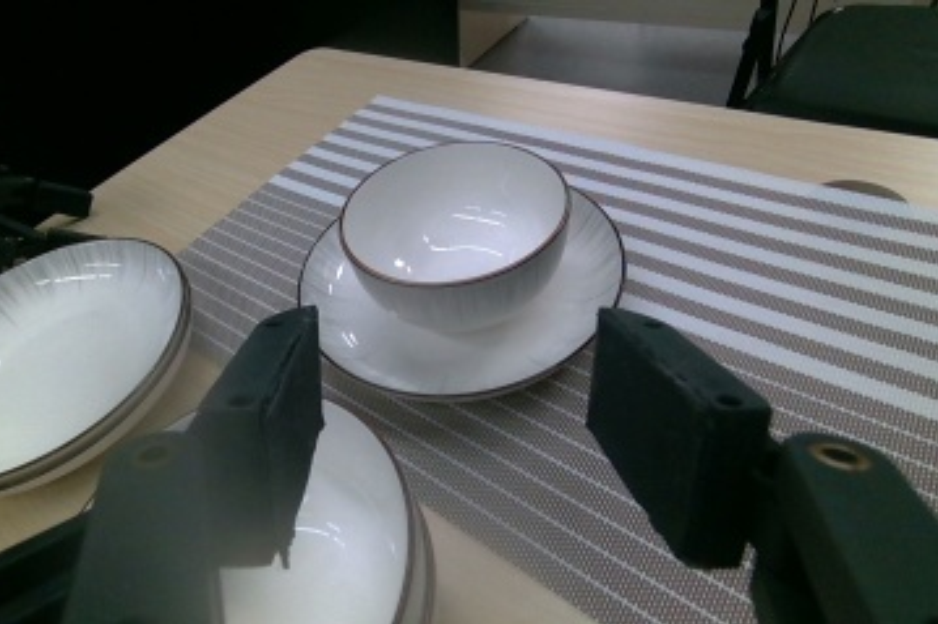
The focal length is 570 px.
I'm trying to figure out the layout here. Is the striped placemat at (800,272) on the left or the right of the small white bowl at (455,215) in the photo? right
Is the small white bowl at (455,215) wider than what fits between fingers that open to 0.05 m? yes
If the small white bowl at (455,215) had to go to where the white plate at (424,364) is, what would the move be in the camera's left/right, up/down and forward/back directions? 0.017 m left / 0.080 m down / 0.006 m back
